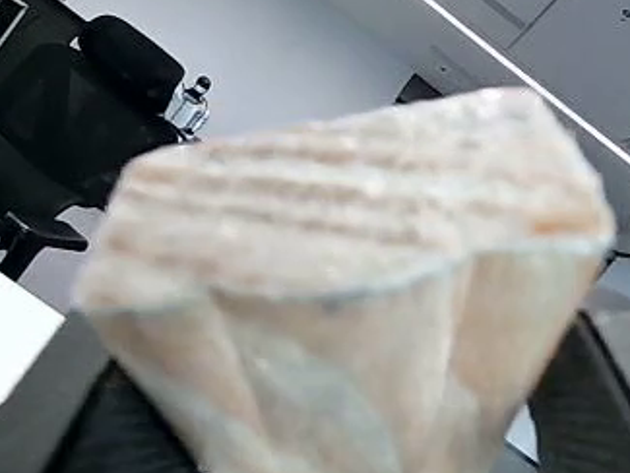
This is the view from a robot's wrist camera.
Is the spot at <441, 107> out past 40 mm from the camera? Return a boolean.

true

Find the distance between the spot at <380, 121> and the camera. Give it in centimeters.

6.5 cm

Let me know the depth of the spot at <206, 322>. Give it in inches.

2.3 in

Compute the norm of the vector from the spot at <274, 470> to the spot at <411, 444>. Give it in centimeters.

1.7 cm

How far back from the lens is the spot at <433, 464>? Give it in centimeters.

7.1 cm

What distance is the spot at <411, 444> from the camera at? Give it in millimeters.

67 mm

